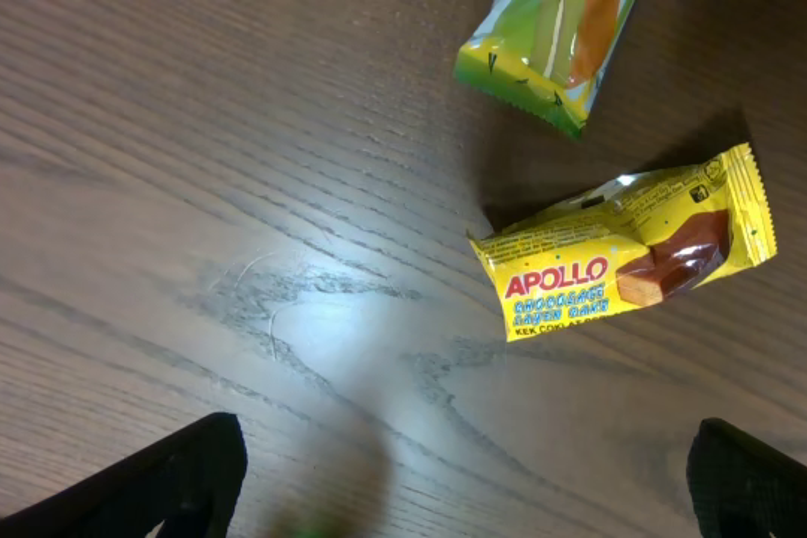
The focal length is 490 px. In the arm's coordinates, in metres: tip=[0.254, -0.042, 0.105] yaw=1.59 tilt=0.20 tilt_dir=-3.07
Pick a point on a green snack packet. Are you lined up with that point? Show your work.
Green snack packet: pixel (549, 47)
Going straight down, the gripper lands at: (464, 279)
Error right in the picture ≈ 0.028 m
Error up in the picture ≈ 0.088 m
Picture right, in the arm's axes = (cos(yaw), sin(yaw)) = (cos(1.59), sin(1.59)) = (-0.019, 1.000)
Picture up, in the arm's axes = (-sin(yaw), cos(yaw)) = (-1.000, -0.019)
Move = error right * picture right + error up * picture up = 0.028 * (-0.019, 1.000) + 0.088 * (-1.000, -0.019) = (-0.089, 0.026) m
New position = tip + move = (0.254, -0.042) + (-0.089, 0.026) = (0.165, -0.016) m
Distance to move = sqrt((-0.089)^2 + 0.026^2) = 0.093 m
Lined up (within 0.02 m)? 0.093 >= 0.02, so no
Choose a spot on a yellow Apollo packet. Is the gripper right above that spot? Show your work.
Yellow Apollo packet: pixel (623, 260)
Going straight down, the gripper lands at: (464, 279)
Error right in the picture ≈ 0.059 m
Error up in the picture ≈ 0.015 m
Picture right, in the arm's axes = (cos(yaw), sin(yaw)) = (cos(1.59), sin(1.59)) = (-0.019, 1.000)
Picture up, in the arm's axes = (-sin(yaw), cos(yaw)) = (-1.000, -0.019)
Move = error right * picture right + error up * picture up = 0.059 * (-0.019, 1.000) + 0.015 * (-1.000, -0.019) = (-0.016, 0.059) m
New position = tip + move = (0.254, -0.042) + (-0.016, 0.059) = (0.238, 0.017) m
Distance to move = sqrt((-0.016)^2 + 0.059^2) = 0.061 m
Lined up (within 0.02 m)? 0.061 >= 0.02, so no
